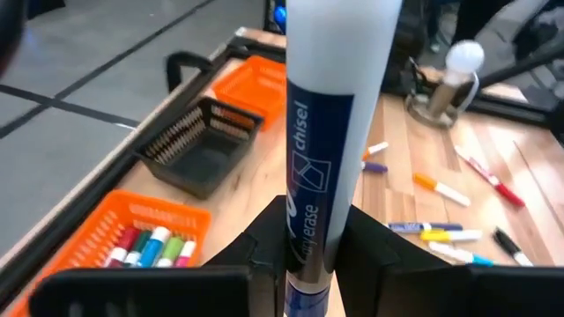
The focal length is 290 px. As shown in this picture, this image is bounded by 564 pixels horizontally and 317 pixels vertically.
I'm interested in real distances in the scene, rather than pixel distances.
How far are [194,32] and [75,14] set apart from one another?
117.7 cm

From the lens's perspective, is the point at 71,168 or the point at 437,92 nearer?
the point at 437,92

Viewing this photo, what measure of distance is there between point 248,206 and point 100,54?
101.21 inches

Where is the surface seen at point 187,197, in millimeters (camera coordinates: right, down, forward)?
(-127, 48, 374)

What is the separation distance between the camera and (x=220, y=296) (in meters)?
0.036

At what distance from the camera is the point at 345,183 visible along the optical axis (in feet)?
0.206

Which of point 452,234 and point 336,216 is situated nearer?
point 336,216

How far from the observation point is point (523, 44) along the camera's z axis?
205.9 centimetres

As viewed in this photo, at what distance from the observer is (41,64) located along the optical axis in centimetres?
209.4

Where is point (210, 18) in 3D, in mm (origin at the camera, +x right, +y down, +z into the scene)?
(-791, -1528, 3047)

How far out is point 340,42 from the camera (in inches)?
1.69

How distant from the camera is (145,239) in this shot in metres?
0.304

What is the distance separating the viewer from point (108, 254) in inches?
11.51

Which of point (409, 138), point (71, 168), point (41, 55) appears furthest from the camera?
point (41, 55)

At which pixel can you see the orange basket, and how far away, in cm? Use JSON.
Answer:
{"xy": [141, 242], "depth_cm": 30.0}

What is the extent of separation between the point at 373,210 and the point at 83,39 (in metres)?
2.978

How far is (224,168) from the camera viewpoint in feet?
1.189

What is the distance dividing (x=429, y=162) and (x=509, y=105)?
318 mm
